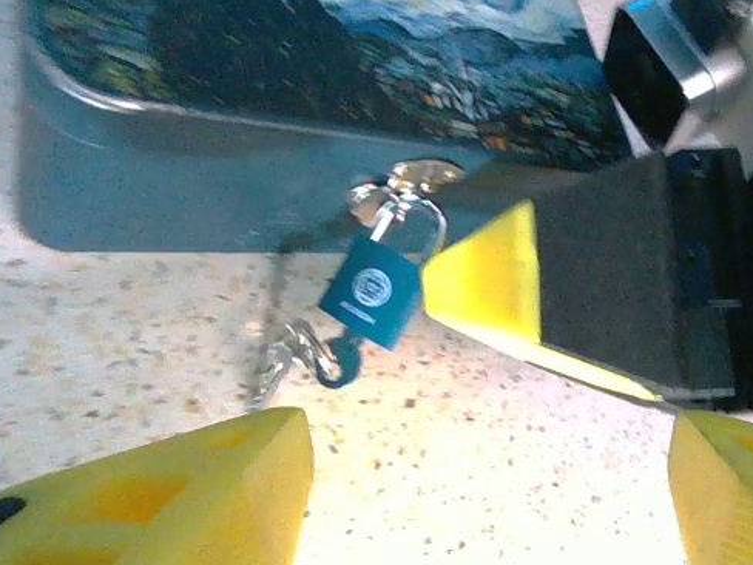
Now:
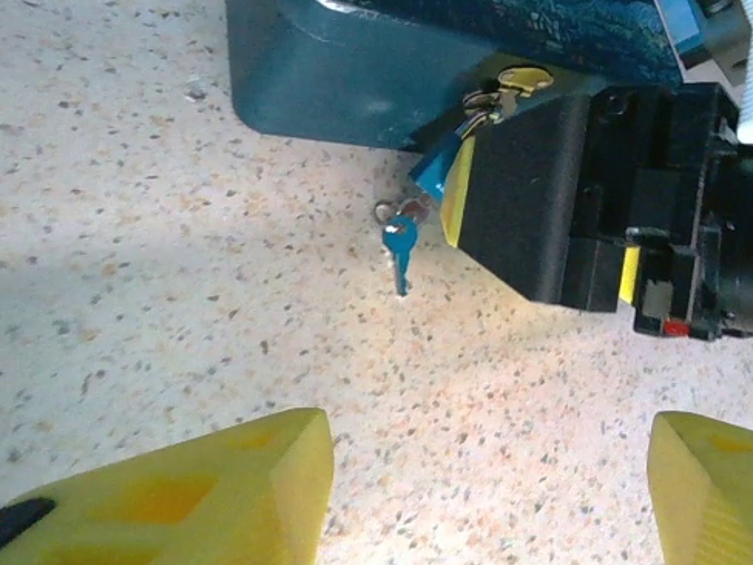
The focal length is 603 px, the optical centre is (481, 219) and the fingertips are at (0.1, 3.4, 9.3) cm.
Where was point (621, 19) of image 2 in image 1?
[554, 80]
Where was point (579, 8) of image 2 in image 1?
[500, 71]
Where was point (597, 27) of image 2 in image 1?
[524, 94]
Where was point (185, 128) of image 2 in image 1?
out of view
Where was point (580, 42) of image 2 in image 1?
[501, 118]
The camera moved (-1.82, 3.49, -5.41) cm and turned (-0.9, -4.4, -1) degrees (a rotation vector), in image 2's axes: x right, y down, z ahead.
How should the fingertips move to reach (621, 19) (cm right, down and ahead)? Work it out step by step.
Match in image 1: (554, 80)
Lens distortion: small
With the camera's turn undone = (554, 80) rotated by (0.9, 4.4, 1) degrees = (604, 70)
Parallax in y = 70 - 19 = 51 px
Pixels from centre = 70 - 219 = -149 px
Depth = (focal length * move down - pixels from centre * move ahead) / parallax = (603 * 3.49 - (-149) * (-5.41)) / 51 = (2104.47 - 806.09) / 51 = 1298.38 / 51 = 25.5 cm
Right of the camera = (x - centre x) * depth / focal length = (621 - 481) * 25.5 / 603 = 5.9 cm
Down from the camera = (y - centre y) * depth / focal length = (19 - 219) * 25.5 / 603 = -8.5 cm
Offset = (right, down, depth) - fingertips = (5.9, -8.5, 25.5) - (0.1, 3.4, 9.3) = (5.8, -11.9, 16.2) cm
Between the fingers? no
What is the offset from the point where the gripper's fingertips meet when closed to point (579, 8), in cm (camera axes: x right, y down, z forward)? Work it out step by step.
Match in image 1: (500, 71)
Lens distortion: small
With the camera's turn undone = (500, 71) rotated by (0.9, 4.4, 1) degrees = (549, 61)
Parallax in y = 61 - 8 = 53 px
Pixels from centre = 61 - 219 = -158 px
Depth = (focal length * move down - pixels from centre * move ahead) / parallax = (603 * 3.49 - (-158) * (-5.41)) / 53 = (2104.47 - 854.78) / 53 = 1249.69 / 53 = 23.6 cm
Right of the camera = (x - centre x) * depth / focal length = (579 - 481) * 23.6 / 603 = 3.8 cm
Down from the camera = (y - centre y) * depth / focal length = (8 - 219) * 23.6 / 603 = -8.3 cm
Offset = (right, down, depth) - fingertips = (3.8, -8.3, 23.6) - (0.1, 3.4, 9.3) = (3.7, -11.7, 14.3) cm
Between the fingers? no
